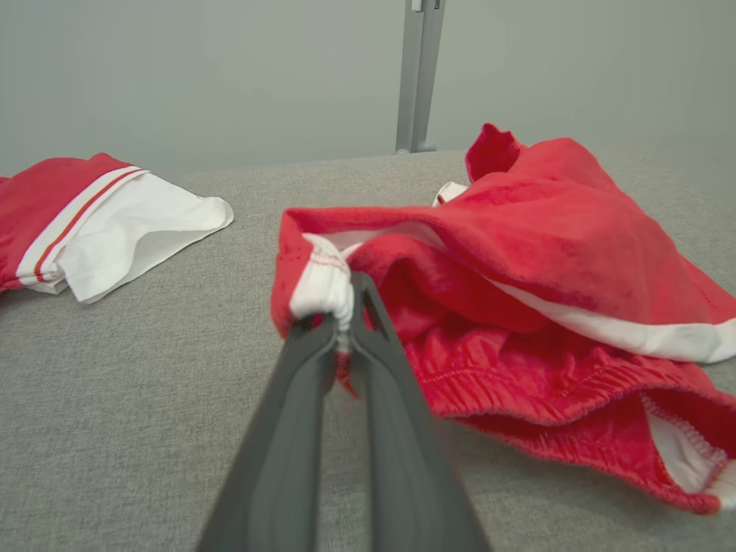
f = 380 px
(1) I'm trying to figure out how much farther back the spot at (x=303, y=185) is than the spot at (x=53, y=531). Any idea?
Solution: Around 19.5 cm deeper.
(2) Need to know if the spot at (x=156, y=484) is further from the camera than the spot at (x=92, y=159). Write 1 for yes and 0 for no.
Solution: 0
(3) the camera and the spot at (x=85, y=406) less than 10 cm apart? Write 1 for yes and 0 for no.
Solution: 0
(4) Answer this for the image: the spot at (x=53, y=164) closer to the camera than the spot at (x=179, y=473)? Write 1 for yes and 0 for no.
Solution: 0
